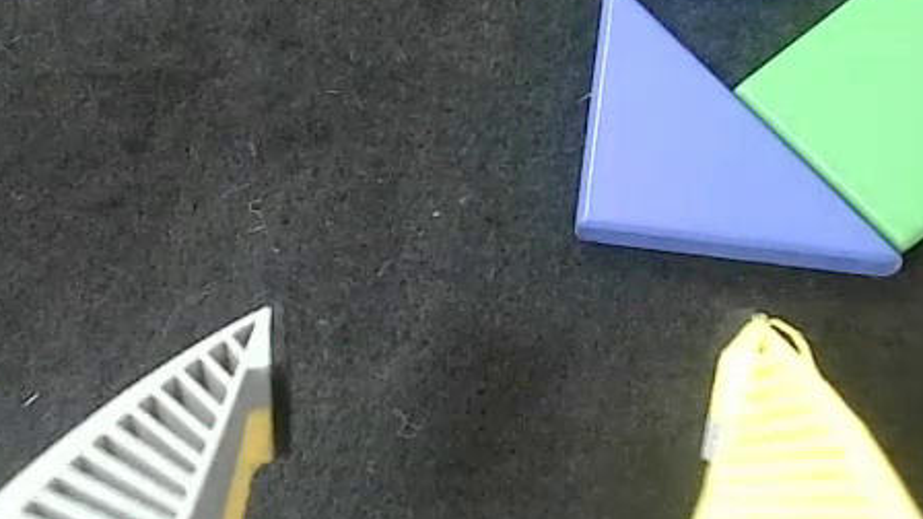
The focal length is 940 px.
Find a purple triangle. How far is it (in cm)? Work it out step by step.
Location: (687, 174)
Opposite edges: (635, 246), (757, 120)
Size in pixels = sqrt((757 - 635)^2 + (246 - 120)^2) = 175 px
Actual size ≈ 2.7 cm
Distance = focal length * actual size / size in pixels = 940 * 2.7 / 175 = 14.5 cm
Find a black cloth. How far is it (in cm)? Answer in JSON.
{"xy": [178, 3], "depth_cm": 19.1}
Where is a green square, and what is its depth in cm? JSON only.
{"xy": [889, 95], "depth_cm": 14.4}
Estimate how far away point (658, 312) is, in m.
0.150
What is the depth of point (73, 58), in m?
0.192
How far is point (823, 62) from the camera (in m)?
0.148
